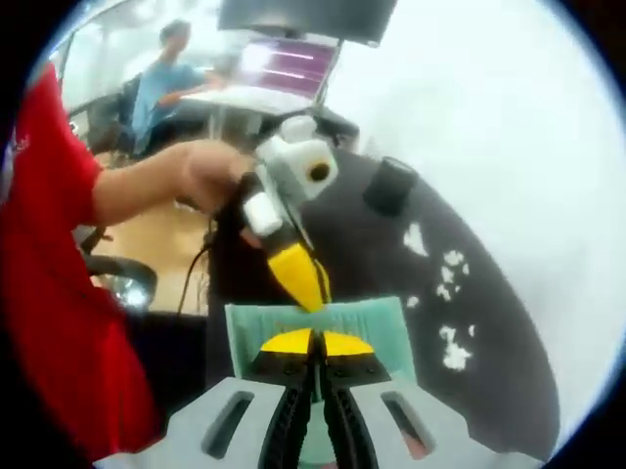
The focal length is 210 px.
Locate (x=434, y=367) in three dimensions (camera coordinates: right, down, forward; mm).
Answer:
(137, 153, 173)

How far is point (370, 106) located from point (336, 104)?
58.5 cm

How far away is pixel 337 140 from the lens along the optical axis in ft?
4.22

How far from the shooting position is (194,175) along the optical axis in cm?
19.7

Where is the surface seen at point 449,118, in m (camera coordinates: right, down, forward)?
(0.527, -0.460, 0.594)

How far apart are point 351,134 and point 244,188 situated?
1.30 meters

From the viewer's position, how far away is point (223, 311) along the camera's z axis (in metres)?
0.17

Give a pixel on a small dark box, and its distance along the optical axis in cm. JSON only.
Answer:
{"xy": [391, 186], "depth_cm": 39.6}

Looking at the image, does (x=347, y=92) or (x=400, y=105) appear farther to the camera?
(x=347, y=92)

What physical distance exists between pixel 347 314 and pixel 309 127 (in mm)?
177

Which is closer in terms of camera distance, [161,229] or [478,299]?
[478,299]

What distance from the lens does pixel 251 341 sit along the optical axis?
102 millimetres

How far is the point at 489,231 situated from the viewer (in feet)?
1.60

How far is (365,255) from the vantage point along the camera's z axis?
0.945ft

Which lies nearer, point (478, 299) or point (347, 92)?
point (478, 299)

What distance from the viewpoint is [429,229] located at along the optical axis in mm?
424

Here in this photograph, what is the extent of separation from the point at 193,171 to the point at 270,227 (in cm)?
13.3

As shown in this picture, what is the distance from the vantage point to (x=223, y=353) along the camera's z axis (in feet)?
0.47
